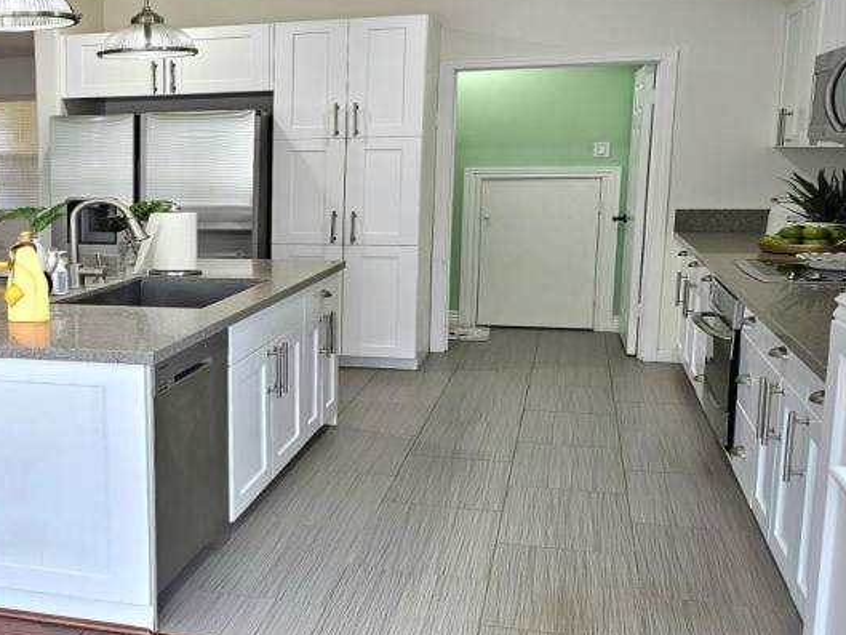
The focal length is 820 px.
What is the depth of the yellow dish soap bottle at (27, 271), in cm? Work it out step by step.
Edges: (24, 231), (27, 323)
Physical size ~ 27.5 cm
Apparent size = sqrt((27 - 24)**2 + (323 - 231)**2) = 92 px
Depth = focal length * physical size / apparent size = 820 * 27.5 / 92 = 245.1 cm
